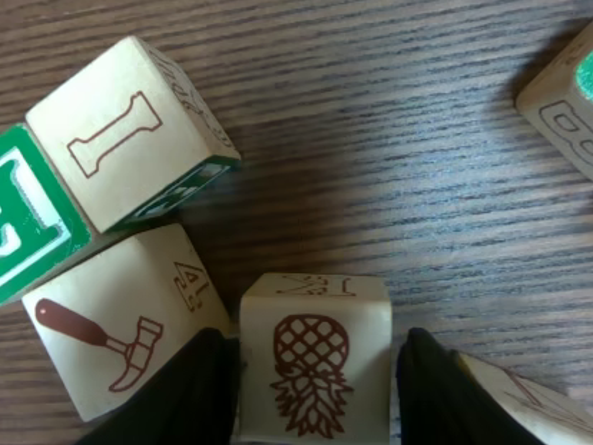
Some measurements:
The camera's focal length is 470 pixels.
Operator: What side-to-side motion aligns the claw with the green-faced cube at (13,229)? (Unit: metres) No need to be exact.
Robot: 0.06 metres to the left
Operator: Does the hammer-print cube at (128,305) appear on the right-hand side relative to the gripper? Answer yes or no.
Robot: no
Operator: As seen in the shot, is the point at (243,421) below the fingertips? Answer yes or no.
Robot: yes
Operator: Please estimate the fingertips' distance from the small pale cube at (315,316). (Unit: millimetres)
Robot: 15 millimetres
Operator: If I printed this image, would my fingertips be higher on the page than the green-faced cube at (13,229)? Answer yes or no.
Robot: no
